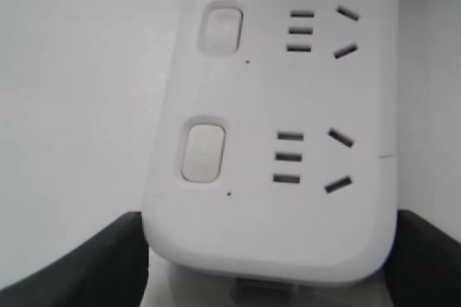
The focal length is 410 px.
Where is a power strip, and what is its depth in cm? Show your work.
Pixel: (270, 185)
Edges: (160, 123), (394, 126)
Span in the image = sqrt((394 - 160)**2 + (126 - 123)**2) = 234 px
Real span ~ 6.9 cm
Depth = focal length * real span / span in the image = 410 * 6.9 / 234 = 12.1 cm
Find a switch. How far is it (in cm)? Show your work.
Pixel: (202, 160)
Edges: (198, 182), (208, 125)
Span in the image = sqrt((208 - 198)**2 + (182 - 125)**2) = 58 px
Real span ~ 1.7 cm
Depth = focal length * real span / span in the image = 410 * 1.7 / 58 = 12.0 cm
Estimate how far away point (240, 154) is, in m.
0.116
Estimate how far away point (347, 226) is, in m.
0.106
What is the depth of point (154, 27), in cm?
17.2
